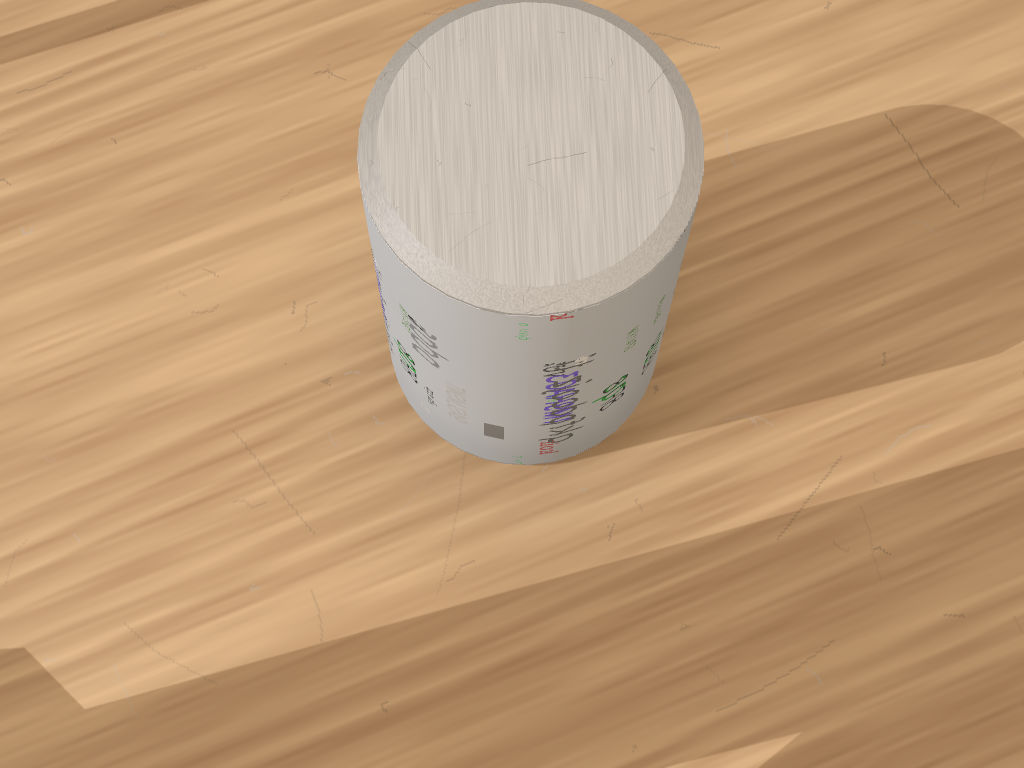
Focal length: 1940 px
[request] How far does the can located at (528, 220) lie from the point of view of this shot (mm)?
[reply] 361 millimeters
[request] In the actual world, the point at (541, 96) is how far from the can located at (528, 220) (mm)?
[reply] 25 millimeters
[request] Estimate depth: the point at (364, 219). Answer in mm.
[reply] 491 millimeters
